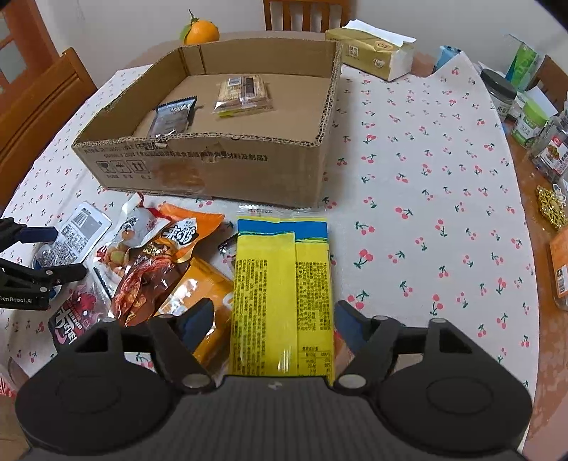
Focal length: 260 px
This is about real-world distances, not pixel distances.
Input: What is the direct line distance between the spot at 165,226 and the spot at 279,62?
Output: approximately 28.7 centimeters
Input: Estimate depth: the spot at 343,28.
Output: approximately 33.8 centimeters
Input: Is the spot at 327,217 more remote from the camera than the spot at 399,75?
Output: no
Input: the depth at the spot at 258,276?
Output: approximately 15.3 centimeters
